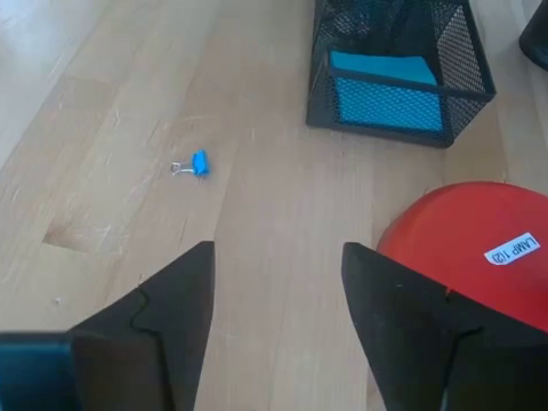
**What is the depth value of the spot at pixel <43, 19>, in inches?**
11.4 in

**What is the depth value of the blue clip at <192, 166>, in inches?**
9.5 in

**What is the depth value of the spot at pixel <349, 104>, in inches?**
10.2 in

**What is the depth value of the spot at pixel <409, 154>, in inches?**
10.8 in

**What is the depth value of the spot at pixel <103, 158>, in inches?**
9.2 in

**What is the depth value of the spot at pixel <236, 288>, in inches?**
8.1 in

